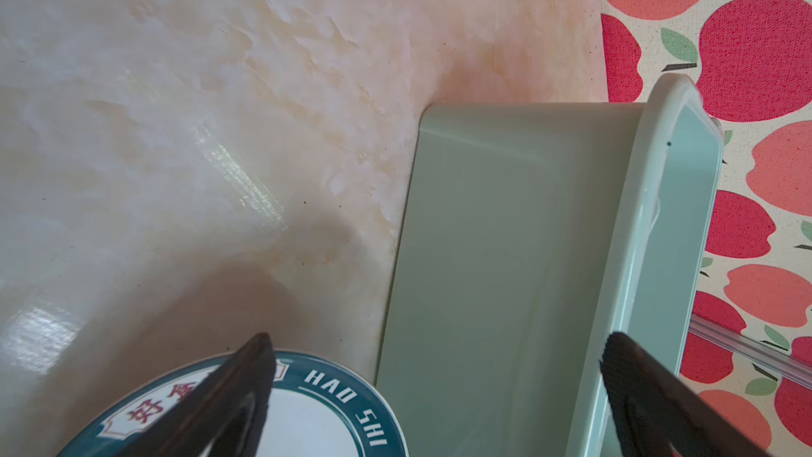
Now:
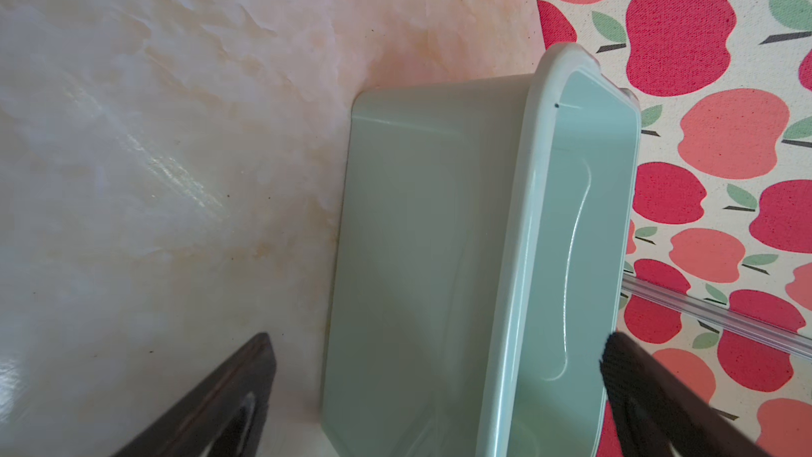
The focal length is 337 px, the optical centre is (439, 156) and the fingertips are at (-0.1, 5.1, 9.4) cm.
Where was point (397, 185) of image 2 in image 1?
[467, 204]
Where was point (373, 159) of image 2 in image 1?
[440, 175]
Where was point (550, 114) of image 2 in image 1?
[661, 152]
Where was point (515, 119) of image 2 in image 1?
[619, 154]
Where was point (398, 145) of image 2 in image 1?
[470, 163]
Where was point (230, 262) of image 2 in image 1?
[302, 267]
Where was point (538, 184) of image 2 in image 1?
[644, 225]
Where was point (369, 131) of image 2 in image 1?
[436, 146]
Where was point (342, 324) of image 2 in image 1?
[397, 335]
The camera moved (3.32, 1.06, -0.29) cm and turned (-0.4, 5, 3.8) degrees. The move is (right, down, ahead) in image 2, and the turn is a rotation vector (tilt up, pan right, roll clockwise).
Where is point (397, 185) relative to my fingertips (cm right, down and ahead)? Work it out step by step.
In image 1: (467, 204)
Lens distortion: small
Corrected for the turn = (467, 204) rotated by (0.4, -5, -3.8) degrees = (441, 200)
Parallax in x = 441 - 397 = 44 px
Pixels from centre = 441 - 439 = 2 px
Depth = (focal length * move right - pixels from centre * move ahead) / parallax = (337 * 3.32 - 2 * (-0.29)) / 44 = (1118.84 - (-0.58)) / 44 = 1119.42 / 44 = 25.4 cm
Right of the camera = (x - centre x) * depth / focal length = (397 - 439) * 25.4 / 337 = -3.2 cm
Down from the camera = (y - centre y) * depth / focal length = (185 - 156) * 25.4 / 337 = 2.2 cm
From the fingertips = (right, down, depth) - fingertips = (-3.2, 2.2, 25.4) - (-0.1, 5.1, 9.4) = (-3.1, -2.9, 16.0) cm
Is that point where the fingertips would close? no
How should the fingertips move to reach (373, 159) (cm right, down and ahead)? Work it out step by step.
In image 1: (440, 175)
Lens distortion: small
Corrected for the turn = (440, 175) rotated by (0.4, -5, -3.8) degrees = (412, 174)
Parallax in x = 412 - 373 = 39 px
Pixels from centre = 412 - 439 = -27 px
Depth = (focal length * move right - pixels from centre * move ahead) / parallax = (337 * 3.32 - (-27) * (-0.29)) / 39 = (1118.84 - 7.83) / 39 = 1111.01 / 39 = 28.5 cm
Right of the camera = (x - centre x) * depth / focal length = (373 - 439) * 28.5 / 337 = -5.6 cm
Down from the camera = (y - centre y) * depth / focal length = (159 - 156) * 28.5 / 337 = 0.3 cm
From the fingertips = (right, down, depth) - fingertips = (-5.6, 0.3, 28.5) - (-0.1, 5.1, 9.4) = (-5.5, -4.8, 19.1) cm
Is that point where the fingertips would close? no
